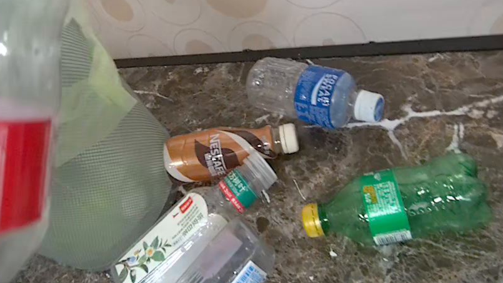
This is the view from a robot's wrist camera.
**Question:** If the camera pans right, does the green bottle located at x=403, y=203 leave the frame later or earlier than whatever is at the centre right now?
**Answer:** Later.

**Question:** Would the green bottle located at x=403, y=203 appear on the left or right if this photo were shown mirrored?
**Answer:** Left.

